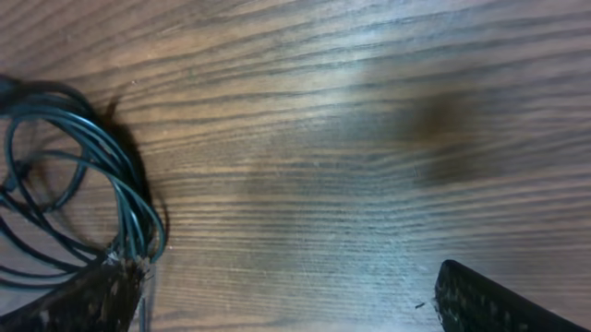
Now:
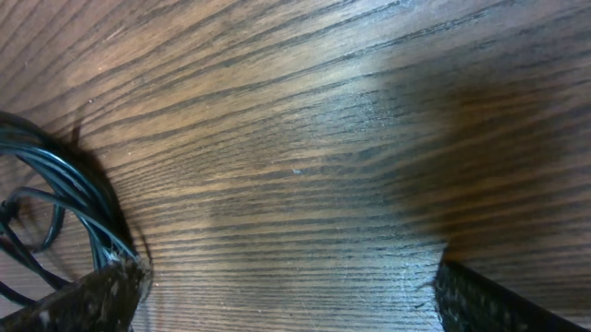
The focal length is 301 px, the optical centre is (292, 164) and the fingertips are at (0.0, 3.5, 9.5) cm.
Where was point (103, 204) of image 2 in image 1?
[133, 173]
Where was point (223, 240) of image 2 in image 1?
[243, 213]
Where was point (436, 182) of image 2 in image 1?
[420, 182]
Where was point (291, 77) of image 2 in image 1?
[324, 92]
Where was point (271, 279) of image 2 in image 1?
[280, 247]
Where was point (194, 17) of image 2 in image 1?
[249, 31]
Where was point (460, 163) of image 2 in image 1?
[440, 171]
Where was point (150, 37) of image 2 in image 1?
[204, 38]
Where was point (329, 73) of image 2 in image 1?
[355, 93]
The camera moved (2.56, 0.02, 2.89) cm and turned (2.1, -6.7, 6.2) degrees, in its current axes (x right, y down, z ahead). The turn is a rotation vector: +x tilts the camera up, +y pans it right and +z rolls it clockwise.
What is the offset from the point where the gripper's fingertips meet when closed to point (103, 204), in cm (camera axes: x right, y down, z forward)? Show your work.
Match in image 1: (133, 173)
Lens distortion: small
Corrected for the turn = (133, 173) rotated by (-2.1, 6.7, -6.2) degrees = (178, 198)
Shift in x = 178 - 103 = 75 px
Pixels from centre = 178 - 292 = -114 px
Depth = (focal length * move right - pixels from centre * move ahead) / shift = (301 * 2.56 - (-114) * 2.89) / 75 = (770.56 - (-329.46)) / 75 = 1100.02 / 75 = 14.7 cm
Right of the camera = (x - centre x) * depth / focal length = (103 - 292) * 14.7 / 301 = -9.2 cm
Down from the camera = (y - centre y) * depth / focal length = (204 - 164) * 14.7 / 301 = 2.0 cm
From the fingertips = (right, down, depth) - fingertips = (-9.2, 2.0, 14.7) - (0.0, 3.5, 9.5) = (-9.2, -1.5, 5.2) cm
Between the fingers? no
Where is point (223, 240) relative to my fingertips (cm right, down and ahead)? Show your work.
Match in image 1: (243, 213)
Lens distortion: small
Corrected for the turn = (243, 213) rotated by (-2.1, 6.7, -6.2) degrees = (284, 227)
Shift in x = 284 - 223 = 61 px
Pixels from centre = 284 - 292 = -8 px
Depth = (focal length * move right - pixels from centre * move ahead) / shift = (301 * 2.56 - (-8) * 2.89) / 61 = (770.56 - (-23.12)) / 61 = 793.68 / 61 = 13.0 cm
Right of the camera = (x - centre x) * depth / focal length = (223 - 292) * 13.0 / 301 = -3.0 cm
Down from the camera = (y - centre y) * depth / focal length = (240 - 164) * 13.0 / 301 = 3.3 cm
From the fingertips = (right, down, depth) - fingertips = (-3.0, 3.3, 13.0) - (0.0, 3.5, 9.5) = (-3.0, -0.2, 3.5) cm
Between the fingers? no
